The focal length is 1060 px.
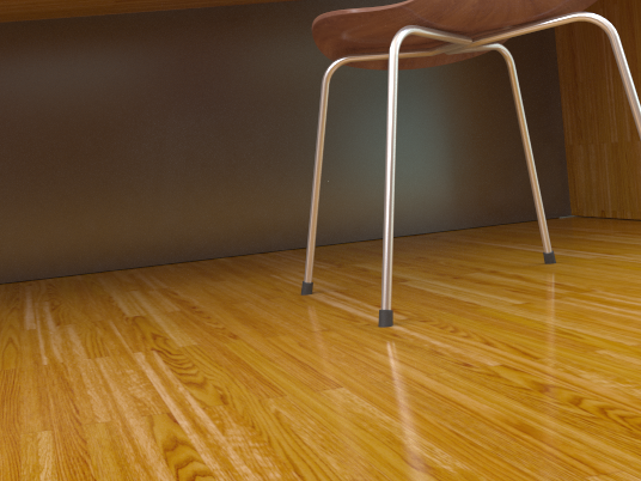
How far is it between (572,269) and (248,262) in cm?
77

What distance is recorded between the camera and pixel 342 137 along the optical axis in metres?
2.42

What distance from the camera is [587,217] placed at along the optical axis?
254 cm

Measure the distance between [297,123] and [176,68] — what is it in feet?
0.98

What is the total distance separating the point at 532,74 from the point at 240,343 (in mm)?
1509

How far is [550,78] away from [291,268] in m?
0.92

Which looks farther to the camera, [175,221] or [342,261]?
[175,221]

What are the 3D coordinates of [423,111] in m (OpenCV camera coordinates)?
(0.24, -0.30, 2.47)

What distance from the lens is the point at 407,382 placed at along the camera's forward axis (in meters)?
0.98

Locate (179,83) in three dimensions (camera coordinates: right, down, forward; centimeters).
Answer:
(-31, -35, 231)

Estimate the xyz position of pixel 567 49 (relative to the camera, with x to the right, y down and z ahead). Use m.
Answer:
(0.57, -0.44, 2.51)

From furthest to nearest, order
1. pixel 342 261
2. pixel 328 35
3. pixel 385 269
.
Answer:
pixel 342 261 → pixel 328 35 → pixel 385 269

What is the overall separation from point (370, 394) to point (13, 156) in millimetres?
1486

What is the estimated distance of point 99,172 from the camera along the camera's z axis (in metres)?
2.28

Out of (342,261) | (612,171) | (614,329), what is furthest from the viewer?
(612,171)

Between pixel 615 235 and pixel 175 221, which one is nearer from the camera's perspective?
pixel 615 235

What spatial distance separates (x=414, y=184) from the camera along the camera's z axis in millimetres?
2477

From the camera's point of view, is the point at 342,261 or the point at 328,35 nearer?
the point at 328,35

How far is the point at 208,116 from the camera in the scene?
7.66 ft

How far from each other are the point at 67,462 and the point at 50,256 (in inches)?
59.3

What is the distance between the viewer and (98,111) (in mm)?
2267

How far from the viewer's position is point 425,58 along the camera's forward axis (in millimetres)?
1648

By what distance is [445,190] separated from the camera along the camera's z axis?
250 centimetres
